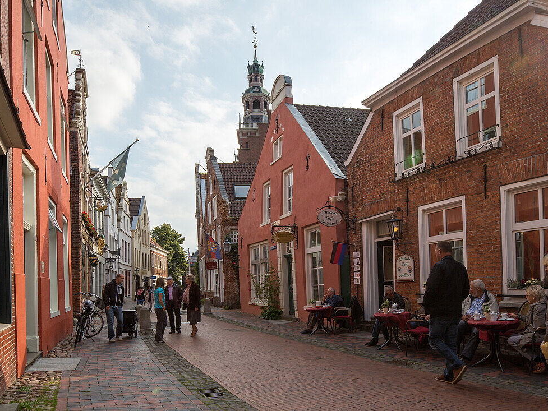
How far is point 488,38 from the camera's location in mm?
9279

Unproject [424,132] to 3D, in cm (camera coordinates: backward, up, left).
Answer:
(-1097, 154, -315)

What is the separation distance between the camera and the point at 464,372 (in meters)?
6.26

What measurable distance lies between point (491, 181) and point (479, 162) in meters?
0.47

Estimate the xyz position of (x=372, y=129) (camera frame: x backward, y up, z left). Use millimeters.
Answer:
(-12999, 1895, -2452)

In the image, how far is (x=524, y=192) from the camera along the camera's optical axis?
28.1 feet

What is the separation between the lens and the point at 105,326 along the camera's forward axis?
17.8 m

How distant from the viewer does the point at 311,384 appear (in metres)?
6.83

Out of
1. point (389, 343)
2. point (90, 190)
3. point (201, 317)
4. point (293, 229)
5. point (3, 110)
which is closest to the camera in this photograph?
point (3, 110)

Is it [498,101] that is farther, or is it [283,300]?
[283,300]

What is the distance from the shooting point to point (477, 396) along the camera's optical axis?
590cm

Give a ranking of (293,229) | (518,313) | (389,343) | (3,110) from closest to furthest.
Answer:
(3,110), (518,313), (389,343), (293,229)

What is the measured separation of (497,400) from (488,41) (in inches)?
249

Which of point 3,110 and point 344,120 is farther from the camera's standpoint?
point 344,120

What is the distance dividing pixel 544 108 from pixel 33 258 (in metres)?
8.72

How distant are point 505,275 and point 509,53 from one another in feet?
12.3

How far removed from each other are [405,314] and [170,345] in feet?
17.0

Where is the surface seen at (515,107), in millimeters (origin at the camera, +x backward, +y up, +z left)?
(-8631, 1610, -3978)

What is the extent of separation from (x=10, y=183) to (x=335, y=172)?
29.8ft

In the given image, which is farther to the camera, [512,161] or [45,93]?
[45,93]

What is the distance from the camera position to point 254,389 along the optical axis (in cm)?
663

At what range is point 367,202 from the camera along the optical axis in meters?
13.0

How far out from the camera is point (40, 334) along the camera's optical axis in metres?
9.17
